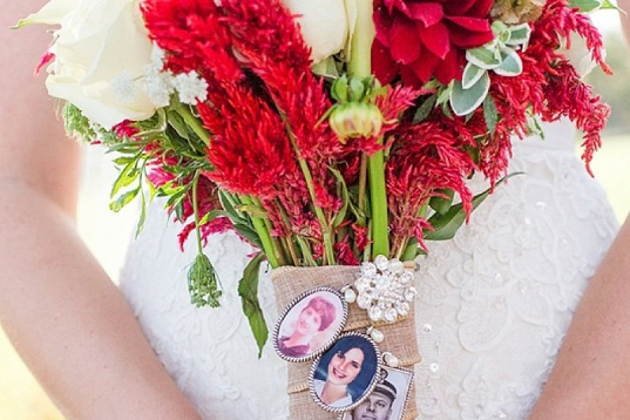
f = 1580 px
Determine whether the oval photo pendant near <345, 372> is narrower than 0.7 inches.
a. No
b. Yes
a
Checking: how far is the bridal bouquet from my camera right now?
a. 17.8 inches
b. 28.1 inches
b
